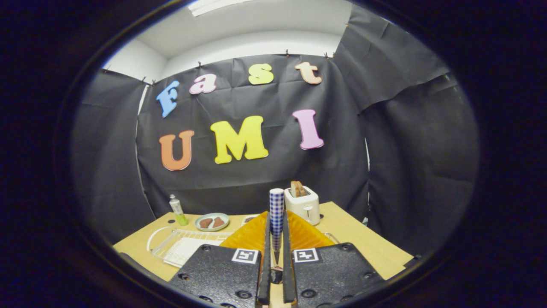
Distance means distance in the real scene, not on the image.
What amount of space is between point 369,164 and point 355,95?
1.966ft

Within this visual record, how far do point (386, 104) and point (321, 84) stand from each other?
1.826ft

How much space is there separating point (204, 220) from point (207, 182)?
280 mm

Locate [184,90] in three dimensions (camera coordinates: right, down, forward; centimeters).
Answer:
(-74.6, -62.3, 77.5)

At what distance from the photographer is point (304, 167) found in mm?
864

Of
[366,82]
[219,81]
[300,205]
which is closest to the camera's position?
[300,205]

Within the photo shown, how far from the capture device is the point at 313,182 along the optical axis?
865mm

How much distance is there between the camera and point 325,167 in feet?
2.86

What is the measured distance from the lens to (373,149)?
0.78 m

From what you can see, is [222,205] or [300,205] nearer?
[300,205]

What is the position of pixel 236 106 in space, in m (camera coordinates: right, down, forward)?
(-0.274, -0.393, 0.839)

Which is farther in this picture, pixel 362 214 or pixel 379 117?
pixel 362 214

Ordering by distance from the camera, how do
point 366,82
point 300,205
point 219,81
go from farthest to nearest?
point 219,81 > point 366,82 > point 300,205

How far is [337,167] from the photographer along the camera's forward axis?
87.9 cm

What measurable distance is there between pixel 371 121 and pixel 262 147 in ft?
2.50

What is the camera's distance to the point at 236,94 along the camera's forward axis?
0.84m

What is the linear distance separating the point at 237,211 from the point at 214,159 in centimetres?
40.5

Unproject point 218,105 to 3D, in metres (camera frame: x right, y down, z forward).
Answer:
(-0.404, -0.416, 0.821)

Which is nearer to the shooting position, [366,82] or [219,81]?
[366,82]

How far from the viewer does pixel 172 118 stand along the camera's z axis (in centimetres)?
76.1

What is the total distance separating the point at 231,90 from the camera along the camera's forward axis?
838 mm

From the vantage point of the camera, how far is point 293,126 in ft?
2.85

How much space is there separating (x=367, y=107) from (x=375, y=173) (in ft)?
1.72
